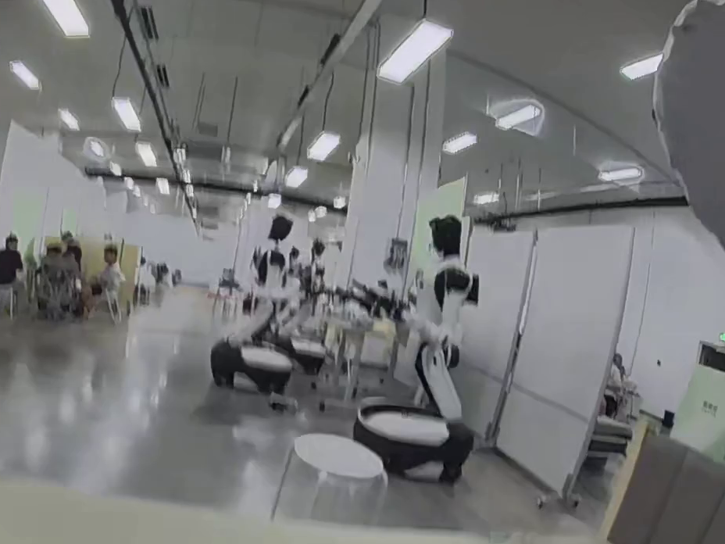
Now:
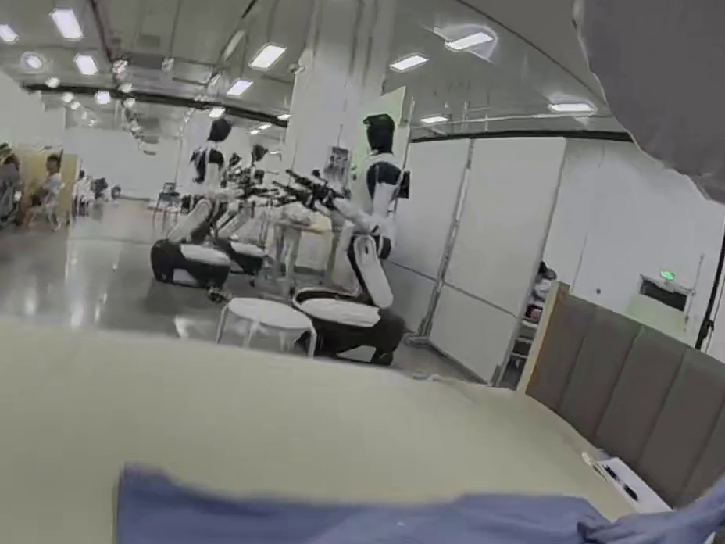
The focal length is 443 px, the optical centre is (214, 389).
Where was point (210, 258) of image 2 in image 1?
[271, 362]
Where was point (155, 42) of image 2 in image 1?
[212, 131]
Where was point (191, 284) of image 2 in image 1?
[251, 389]
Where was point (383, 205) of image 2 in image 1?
[452, 314]
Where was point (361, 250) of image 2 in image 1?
[429, 361]
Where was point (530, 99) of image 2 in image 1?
[581, 172]
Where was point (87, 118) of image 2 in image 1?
[148, 204]
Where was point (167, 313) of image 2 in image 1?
[226, 422]
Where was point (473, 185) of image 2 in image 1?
[539, 280]
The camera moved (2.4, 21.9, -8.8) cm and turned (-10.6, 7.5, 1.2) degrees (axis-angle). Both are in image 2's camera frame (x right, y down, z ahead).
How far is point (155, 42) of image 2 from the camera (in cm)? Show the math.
Same point in image 1: (212, 131)
Lens distortion: too large to triangulate
Depth ≈ 615.3 cm
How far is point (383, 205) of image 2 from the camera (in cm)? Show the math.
Same point in image 1: (452, 314)
Lens distortion: too large to triangulate
Depth ≈ 229.4 cm
